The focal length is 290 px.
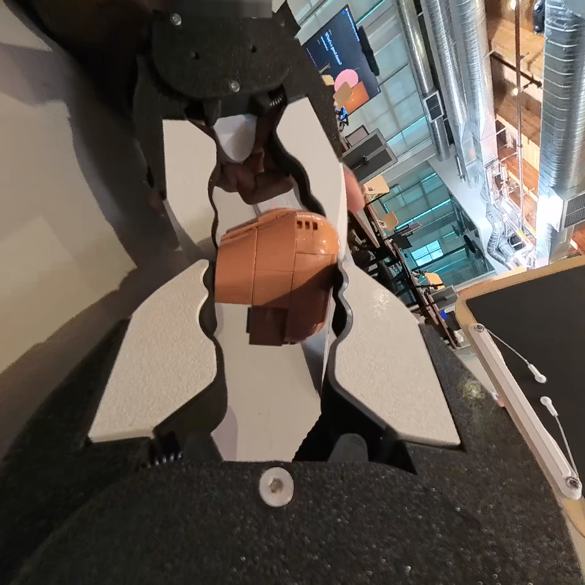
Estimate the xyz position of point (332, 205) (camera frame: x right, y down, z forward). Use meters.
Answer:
(0.022, -0.049, 0.163)

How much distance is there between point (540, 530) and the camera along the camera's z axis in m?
0.053

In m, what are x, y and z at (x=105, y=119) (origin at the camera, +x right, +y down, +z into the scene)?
(-0.133, -0.125, 0.197)

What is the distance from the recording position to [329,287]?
130 millimetres

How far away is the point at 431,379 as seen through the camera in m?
0.077

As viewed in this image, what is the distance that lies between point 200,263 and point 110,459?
75mm

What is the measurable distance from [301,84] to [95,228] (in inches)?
5.45

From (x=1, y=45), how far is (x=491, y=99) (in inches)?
245.95

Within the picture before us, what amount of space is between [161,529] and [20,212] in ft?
0.488

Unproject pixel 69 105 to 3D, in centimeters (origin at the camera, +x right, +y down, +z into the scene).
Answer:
(-14.2, -11.9, 17.4)

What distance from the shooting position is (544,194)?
3822 millimetres

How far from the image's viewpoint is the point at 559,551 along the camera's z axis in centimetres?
5.1

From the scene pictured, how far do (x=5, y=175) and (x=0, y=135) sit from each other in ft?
0.077

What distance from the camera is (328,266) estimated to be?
12.6 centimetres

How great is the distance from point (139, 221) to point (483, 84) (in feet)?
19.767

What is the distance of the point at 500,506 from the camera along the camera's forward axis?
5.5 cm

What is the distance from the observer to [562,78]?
2525 millimetres

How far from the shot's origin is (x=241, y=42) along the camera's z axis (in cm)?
14.6
